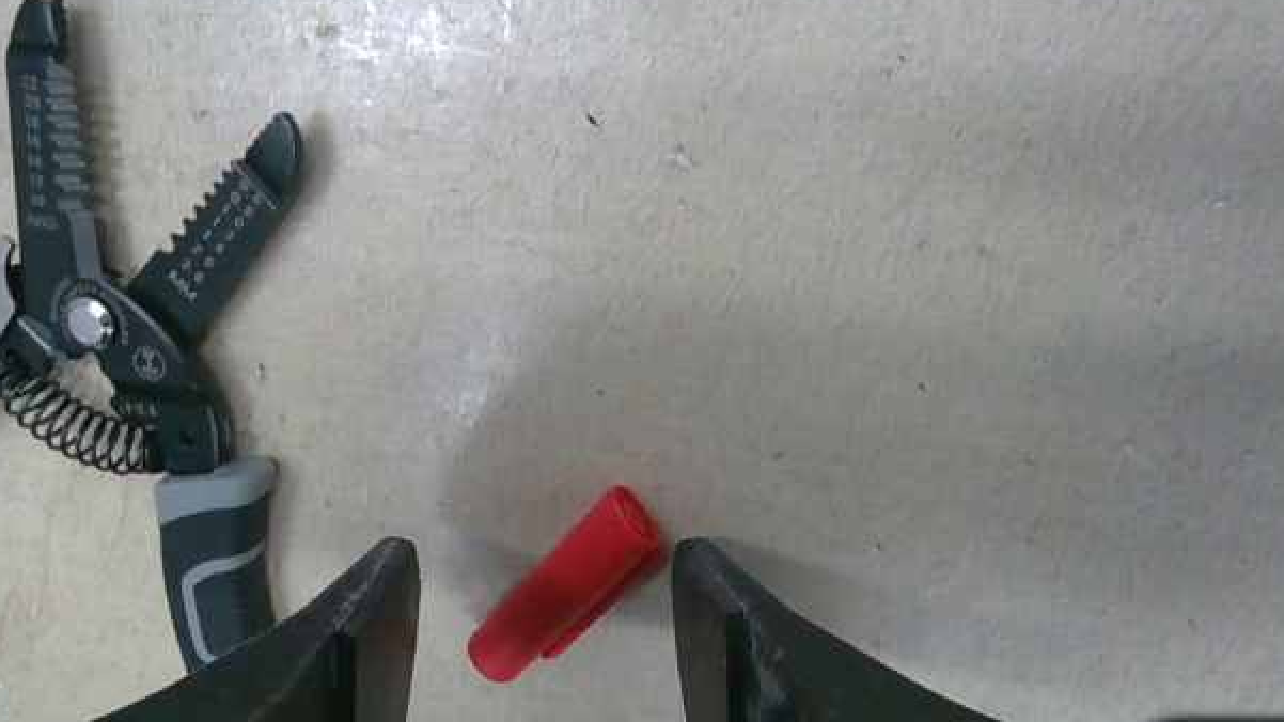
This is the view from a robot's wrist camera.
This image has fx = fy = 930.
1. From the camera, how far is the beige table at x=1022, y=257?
Roughly 0.126m.
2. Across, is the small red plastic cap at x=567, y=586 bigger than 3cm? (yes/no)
No.
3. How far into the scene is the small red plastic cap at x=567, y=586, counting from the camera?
Depth: 0.154m.
